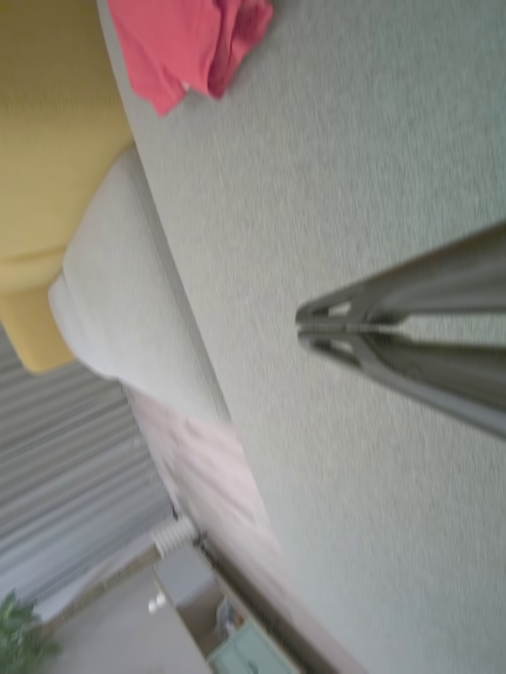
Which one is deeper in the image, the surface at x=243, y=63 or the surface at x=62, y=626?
The surface at x=62, y=626
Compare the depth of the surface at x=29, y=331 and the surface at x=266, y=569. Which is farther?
The surface at x=29, y=331
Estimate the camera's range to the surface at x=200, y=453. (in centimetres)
221 cm
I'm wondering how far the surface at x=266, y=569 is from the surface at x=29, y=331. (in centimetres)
229 cm
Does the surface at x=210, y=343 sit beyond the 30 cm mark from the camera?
Yes
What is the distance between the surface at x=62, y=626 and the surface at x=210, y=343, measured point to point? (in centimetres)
381 cm
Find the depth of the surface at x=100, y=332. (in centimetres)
116 cm
